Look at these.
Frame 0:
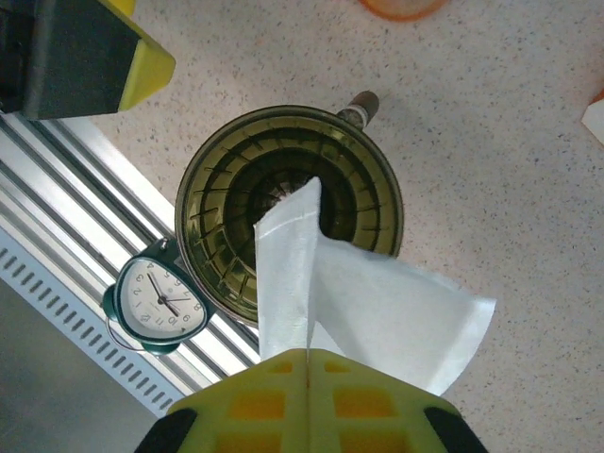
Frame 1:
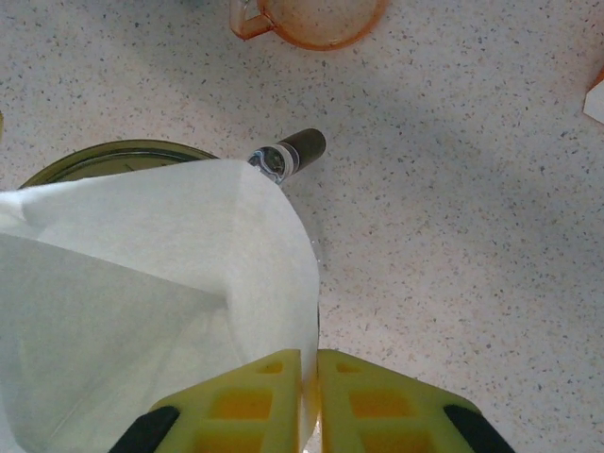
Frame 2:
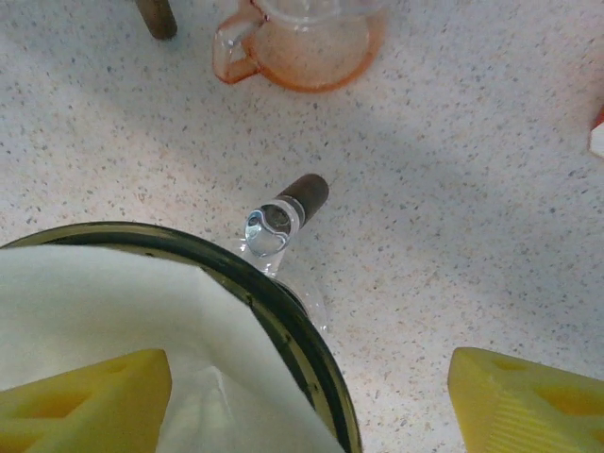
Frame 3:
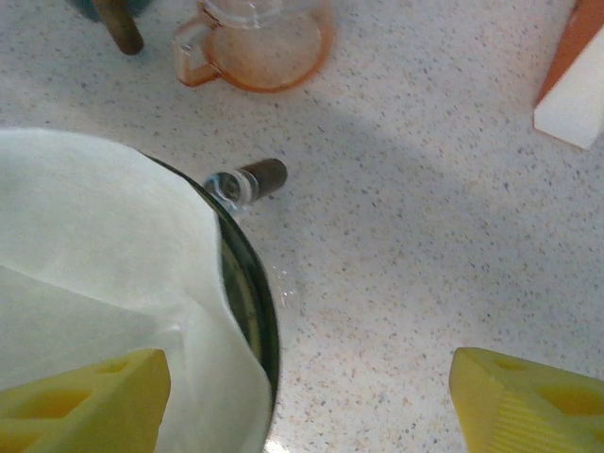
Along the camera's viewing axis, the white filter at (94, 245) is 10.2 cm out.
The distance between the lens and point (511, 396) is 6.8 cm.
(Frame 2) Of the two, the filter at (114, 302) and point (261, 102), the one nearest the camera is the filter at (114, 302).
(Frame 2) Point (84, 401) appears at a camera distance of 6.6 cm.
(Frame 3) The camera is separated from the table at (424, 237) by 27.8 cm.
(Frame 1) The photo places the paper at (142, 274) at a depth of 14.5 cm.
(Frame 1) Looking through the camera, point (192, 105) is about 29.6 cm away.
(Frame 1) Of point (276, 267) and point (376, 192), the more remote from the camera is point (376, 192).
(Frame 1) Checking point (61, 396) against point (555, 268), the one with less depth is point (61, 396).
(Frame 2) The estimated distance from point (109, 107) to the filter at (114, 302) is 22.3 cm.
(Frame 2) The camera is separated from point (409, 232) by 26.6 cm.
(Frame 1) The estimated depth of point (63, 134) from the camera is 29.9 cm.
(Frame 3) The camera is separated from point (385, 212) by 28.1 cm.
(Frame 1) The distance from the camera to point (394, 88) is 29.0 cm.
